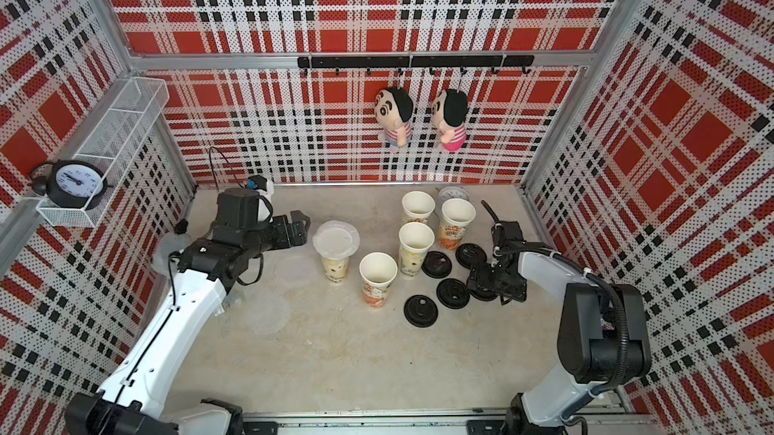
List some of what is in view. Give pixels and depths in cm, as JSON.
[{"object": "black lid", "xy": [452, 294], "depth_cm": 94.9}, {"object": "back left paper cup", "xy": [418, 205], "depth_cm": 99.4}, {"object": "black lid", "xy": [435, 264], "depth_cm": 101.0}, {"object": "back right paper cup", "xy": [457, 213], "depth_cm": 97.8}, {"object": "black lid", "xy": [468, 256], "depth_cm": 102.9}, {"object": "black lid front", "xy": [421, 311], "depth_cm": 92.4}]
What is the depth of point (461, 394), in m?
0.81
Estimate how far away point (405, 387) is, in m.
0.82
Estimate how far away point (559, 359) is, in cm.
52.4
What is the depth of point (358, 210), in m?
1.17
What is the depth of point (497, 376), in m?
0.84
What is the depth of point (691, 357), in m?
0.69
